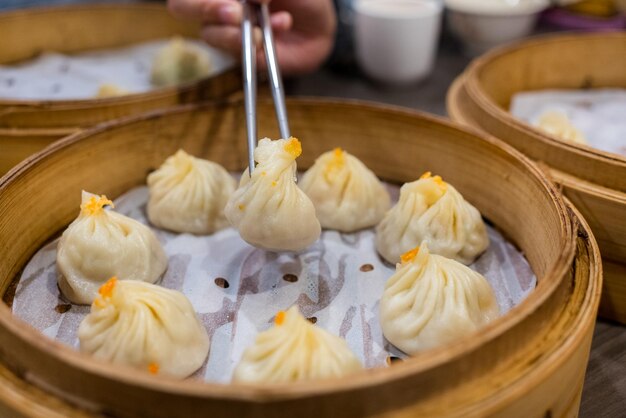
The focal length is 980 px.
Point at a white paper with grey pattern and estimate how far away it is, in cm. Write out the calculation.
Position in the image: (265, 286)
Opposite edges: (17, 290), (533, 282)
Span in the image = √((533 − 17)² + (290 − 282)²) = 516 px
Physical span ≈ 20.5 cm
Distance from the camera = focal length × physical span ÷ span in the image = 980 × 20.5 ÷ 516 = 38.9 cm
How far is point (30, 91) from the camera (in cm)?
53.4
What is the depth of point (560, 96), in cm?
54.6
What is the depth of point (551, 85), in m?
0.551
